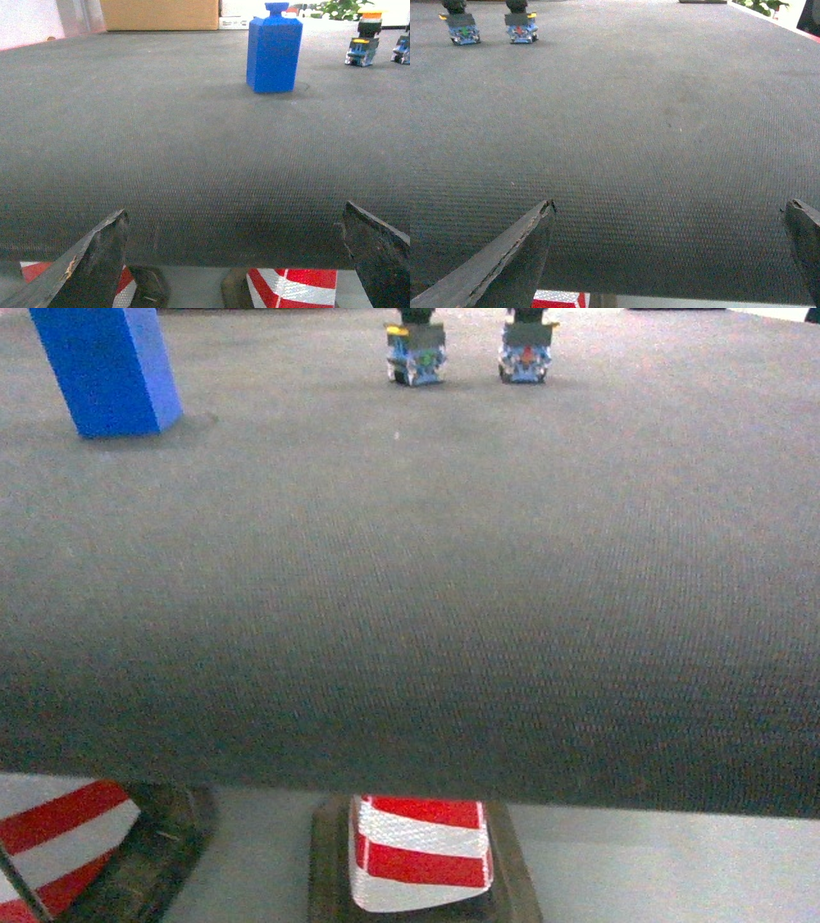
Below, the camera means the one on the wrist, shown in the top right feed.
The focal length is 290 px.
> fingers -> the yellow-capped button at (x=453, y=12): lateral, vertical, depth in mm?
265 millimeters to the left, 31 millimeters up and 336 millimeters forward
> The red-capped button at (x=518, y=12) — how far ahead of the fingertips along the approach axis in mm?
348 millimeters
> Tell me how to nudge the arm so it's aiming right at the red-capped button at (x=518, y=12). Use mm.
185 millimeters to the left and 30 millimeters up
